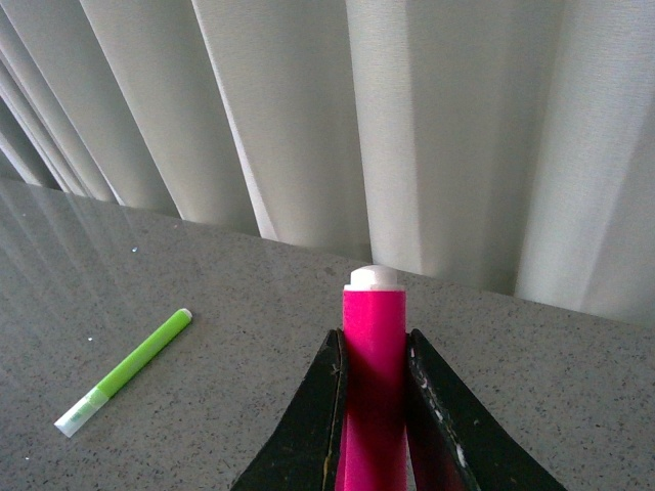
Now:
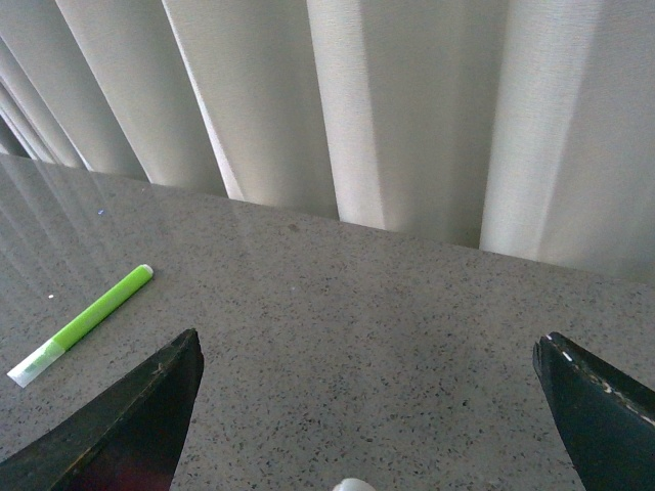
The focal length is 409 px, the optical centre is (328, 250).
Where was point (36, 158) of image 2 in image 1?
[68, 190]
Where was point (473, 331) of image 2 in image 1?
[521, 388]
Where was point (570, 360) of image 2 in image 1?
on the gripper
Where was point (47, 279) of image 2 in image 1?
[86, 320]
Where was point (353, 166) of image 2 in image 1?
[393, 214]
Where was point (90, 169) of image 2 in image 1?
[122, 203]
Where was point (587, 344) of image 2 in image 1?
[642, 405]
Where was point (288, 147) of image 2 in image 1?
[323, 191]
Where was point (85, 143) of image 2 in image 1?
[119, 180]
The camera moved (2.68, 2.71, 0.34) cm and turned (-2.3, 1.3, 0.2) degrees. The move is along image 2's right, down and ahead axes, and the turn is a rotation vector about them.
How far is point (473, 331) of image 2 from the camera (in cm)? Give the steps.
Same point in image 1: (521, 388)
Lens distortion: small
With the camera's turn undone = (521, 388) rotated by (2.3, -1.3, -0.2) degrees = (508, 368)
Parallax in y = 368 − 331 = 37 px
Pixels from centre = 368 − 250 = 118 px
Depth = (focal length × move down − pixels from centre × move ahead) ÷ parallax = (409 × 2.71 − 118 × 0.34) ÷ 37 = (1108.39 − 40.12) ÷ 37 = 1068.27 ÷ 37 = 28.9 cm
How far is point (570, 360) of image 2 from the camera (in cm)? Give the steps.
Same point in image 1: it moves with the camera, so can't triangulate
Depth by eye ≈ 8.5 cm
